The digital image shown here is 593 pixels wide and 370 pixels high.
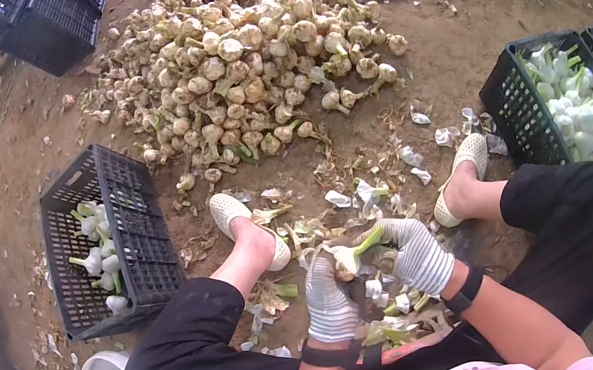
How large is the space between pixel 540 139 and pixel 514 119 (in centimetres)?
9.3

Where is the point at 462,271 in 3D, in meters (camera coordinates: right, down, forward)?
(0.196, 0.096, 0.305)

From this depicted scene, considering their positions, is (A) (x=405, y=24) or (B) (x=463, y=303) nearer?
(B) (x=463, y=303)

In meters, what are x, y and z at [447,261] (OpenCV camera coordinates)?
(0.178, 0.085, 0.316)

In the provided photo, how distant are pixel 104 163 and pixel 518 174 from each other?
0.874 metres

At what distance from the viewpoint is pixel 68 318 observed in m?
0.543

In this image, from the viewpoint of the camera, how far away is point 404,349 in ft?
1.503

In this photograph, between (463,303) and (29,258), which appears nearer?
(463,303)

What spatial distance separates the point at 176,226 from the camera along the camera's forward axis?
0.759 meters

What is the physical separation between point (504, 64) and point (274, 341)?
0.826 meters

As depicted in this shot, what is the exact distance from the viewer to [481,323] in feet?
0.939

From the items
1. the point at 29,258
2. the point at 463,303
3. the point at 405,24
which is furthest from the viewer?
the point at 29,258

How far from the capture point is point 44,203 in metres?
0.647

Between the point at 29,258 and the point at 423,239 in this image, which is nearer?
the point at 423,239

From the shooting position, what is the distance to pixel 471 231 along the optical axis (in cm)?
63.0

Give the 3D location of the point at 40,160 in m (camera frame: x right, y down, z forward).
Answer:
(-1.152, -0.139, 1.014)

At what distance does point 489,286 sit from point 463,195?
0.294m

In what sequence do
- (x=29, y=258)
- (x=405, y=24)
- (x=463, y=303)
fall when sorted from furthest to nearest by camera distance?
1. (x=29, y=258)
2. (x=405, y=24)
3. (x=463, y=303)

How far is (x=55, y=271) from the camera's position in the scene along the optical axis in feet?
1.906

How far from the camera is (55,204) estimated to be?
0.679 meters

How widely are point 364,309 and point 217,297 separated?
34.5 cm

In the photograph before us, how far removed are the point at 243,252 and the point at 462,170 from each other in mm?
497

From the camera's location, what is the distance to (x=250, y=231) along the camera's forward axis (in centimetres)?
63.3
